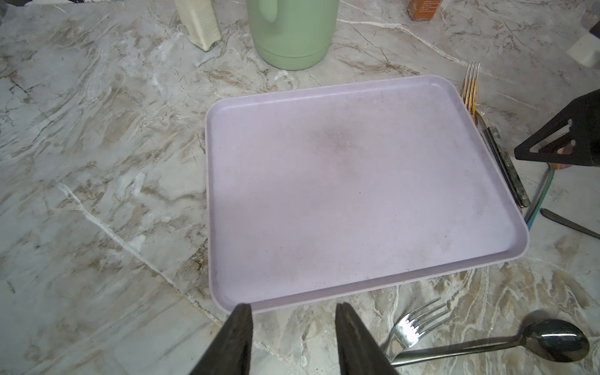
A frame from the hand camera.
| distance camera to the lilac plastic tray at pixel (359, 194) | 11in. |
